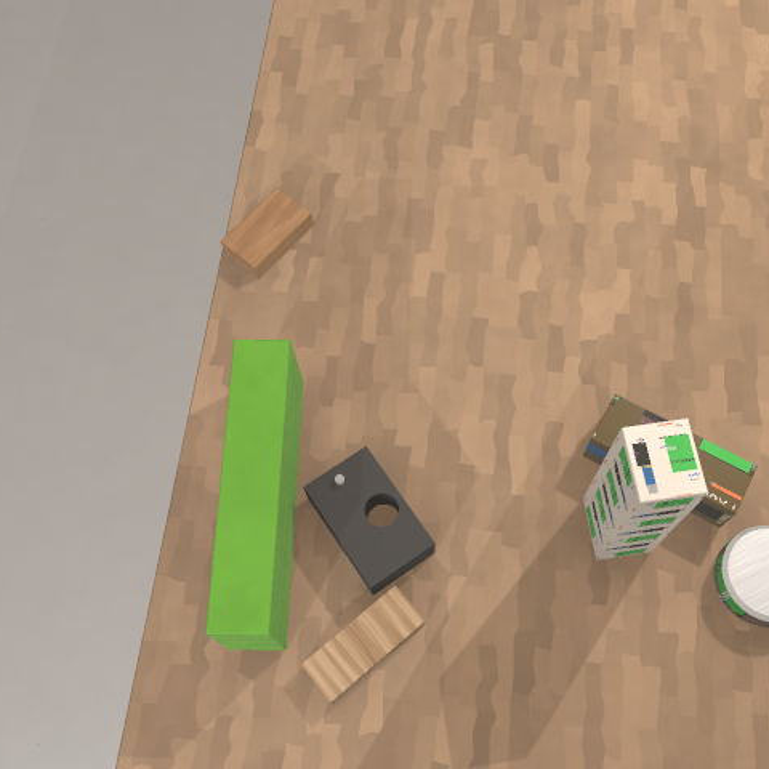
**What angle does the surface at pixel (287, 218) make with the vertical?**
~89 degrees

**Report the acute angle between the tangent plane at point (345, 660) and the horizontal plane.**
~0 degrees

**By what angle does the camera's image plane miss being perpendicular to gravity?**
~23 degrees

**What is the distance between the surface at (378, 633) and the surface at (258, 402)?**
~22 cm

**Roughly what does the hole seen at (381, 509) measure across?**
~3 cm

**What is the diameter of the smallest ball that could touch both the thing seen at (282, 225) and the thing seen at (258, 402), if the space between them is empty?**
~11 cm

